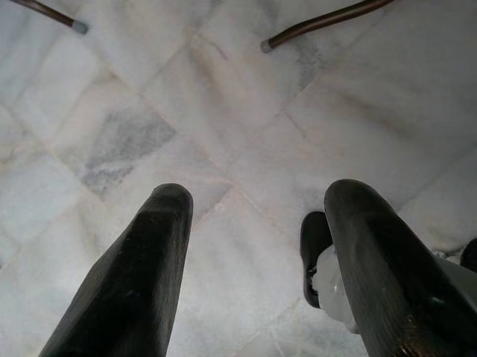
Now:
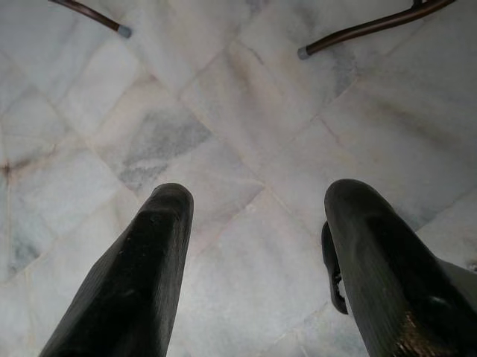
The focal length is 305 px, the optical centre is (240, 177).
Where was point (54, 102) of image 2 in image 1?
[8, 104]
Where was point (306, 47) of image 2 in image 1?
[269, 40]
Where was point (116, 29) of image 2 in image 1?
[70, 25]
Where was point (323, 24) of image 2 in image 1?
[286, 16]
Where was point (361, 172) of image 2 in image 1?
[328, 166]
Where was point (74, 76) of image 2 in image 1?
[29, 76]
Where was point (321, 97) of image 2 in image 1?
[286, 91]
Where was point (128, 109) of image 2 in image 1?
[88, 110]
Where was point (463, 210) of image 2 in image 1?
[427, 199]
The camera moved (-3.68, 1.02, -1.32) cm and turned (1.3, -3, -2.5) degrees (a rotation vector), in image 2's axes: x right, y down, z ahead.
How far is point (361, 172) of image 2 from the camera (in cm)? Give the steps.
In image 1: (328, 166)
Lens distortion: small
With the camera's turn undone = (328, 166) rotated by (-1.3, 3, 2.5) degrees = (346, 177)
Parallax in x = 346 - 361 = -15 px
Pixels from centre = 346 - 240 = 106 px
Depth = (focal length * move right - pixels from centre * move ahead) / parallax = (305 * (-3.68) - 106 * (-1.32)) / (-15) = (-1122.4 - (-139.92)) / (-15) = -982.48 / (-15) = 65.5 cm
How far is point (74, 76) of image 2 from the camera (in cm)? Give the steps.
In image 1: (29, 76)
Lens distortion: small
With the camera's turn undone = (29, 76) rotated by (-1.3, 3, 2.5) degrees = (57, 78)
Parallax in x = 57 - 74 = -17 px
Pixels from centre = 57 - 240 = -183 px
Depth = (focal length * move right - pixels from centre * move ahead) / parallax = (305 * (-3.68) - (-183) * (-1.32)) / (-17) = (-1122.4 - 241.56) / (-17) = -1363.96 / (-17) = 80.2 cm
